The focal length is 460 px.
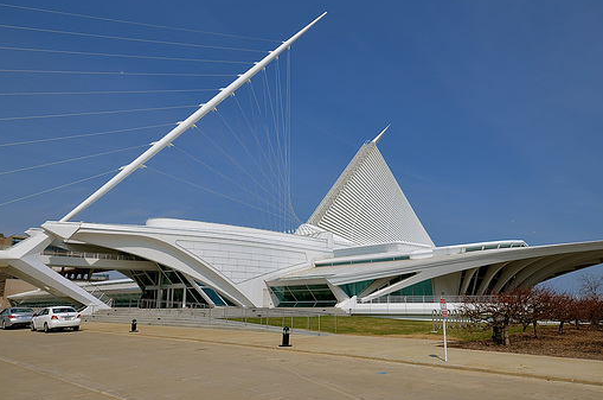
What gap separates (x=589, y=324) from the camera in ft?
99.1

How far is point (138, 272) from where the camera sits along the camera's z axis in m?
56.5

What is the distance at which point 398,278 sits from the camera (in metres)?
44.4

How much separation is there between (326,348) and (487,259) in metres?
27.5

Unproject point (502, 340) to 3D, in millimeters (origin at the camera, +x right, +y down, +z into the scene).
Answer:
(8373, 5821, 18808)

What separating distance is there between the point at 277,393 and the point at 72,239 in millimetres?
40189

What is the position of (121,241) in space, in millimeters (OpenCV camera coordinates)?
(-17279, 4041, 45135)

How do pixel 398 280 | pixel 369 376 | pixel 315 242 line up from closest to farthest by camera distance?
pixel 369 376 → pixel 398 280 → pixel 315 242

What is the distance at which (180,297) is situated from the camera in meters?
51.2

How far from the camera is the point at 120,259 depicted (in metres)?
49.5

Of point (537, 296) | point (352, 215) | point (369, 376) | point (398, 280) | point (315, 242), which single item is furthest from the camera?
point (352, 215)

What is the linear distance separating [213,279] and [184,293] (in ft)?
12.1

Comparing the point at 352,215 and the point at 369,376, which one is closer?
the point at 369,376

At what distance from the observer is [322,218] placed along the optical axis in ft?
224

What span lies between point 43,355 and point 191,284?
115ft

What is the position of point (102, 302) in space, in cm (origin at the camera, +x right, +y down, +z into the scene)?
(-2001, 1031, 4712)

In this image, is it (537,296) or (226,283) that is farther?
(226,283)

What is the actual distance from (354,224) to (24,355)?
185ft

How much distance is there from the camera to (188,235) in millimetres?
48045

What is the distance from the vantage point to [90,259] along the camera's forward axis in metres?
48.2

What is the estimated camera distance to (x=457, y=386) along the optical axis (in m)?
9.57

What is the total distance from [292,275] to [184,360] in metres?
37.2

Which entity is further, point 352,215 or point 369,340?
point 352,215
